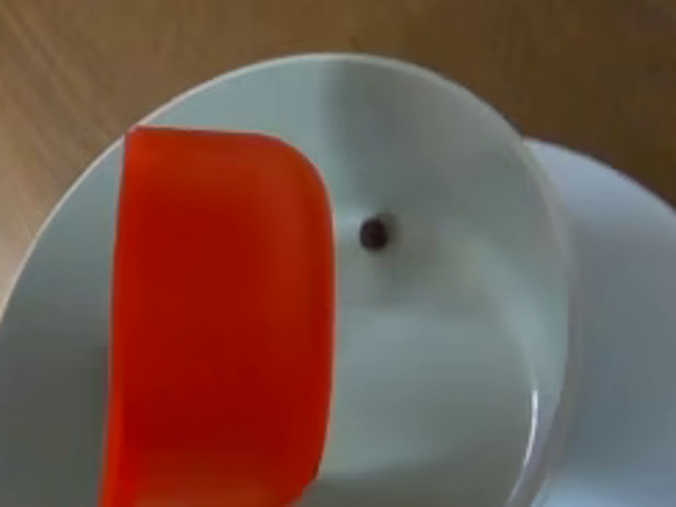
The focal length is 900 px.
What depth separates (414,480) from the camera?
18.3 centimetres

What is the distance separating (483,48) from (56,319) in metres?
0.151

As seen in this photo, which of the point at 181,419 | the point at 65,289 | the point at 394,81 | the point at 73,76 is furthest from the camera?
the point at 73,76

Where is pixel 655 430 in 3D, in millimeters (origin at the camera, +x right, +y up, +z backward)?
(55, -32, -176)

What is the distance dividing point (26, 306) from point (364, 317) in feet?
0.246

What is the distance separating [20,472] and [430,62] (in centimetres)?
17.4

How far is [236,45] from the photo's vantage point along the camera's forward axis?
0.322 metres

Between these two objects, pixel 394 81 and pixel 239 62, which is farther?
pixel 239 62

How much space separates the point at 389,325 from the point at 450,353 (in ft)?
0.049

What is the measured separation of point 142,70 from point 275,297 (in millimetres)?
257

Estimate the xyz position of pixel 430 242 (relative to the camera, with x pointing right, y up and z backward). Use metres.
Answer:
(0.019, 0.002, -0.205)

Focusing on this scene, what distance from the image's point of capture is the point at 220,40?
327 millimetres

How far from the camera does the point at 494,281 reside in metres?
0.195

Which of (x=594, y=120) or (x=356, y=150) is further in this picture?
(x=594, y=120)

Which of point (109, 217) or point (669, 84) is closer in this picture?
point (109, 217)

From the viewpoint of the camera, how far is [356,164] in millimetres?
202

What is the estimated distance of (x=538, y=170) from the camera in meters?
0.153

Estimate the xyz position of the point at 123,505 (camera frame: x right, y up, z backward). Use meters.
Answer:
(-0.024, -0.028, -0.097)

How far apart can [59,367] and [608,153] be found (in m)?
0.147

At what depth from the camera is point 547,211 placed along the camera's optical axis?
5.88 inches

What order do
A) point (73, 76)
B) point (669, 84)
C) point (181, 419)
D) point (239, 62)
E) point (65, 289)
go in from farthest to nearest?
point (73, 76), point (239, 62), point (669, 84), point (65, 289), point (181, 419)

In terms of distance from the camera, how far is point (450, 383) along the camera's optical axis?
0.622ft

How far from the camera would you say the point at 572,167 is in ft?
0.674
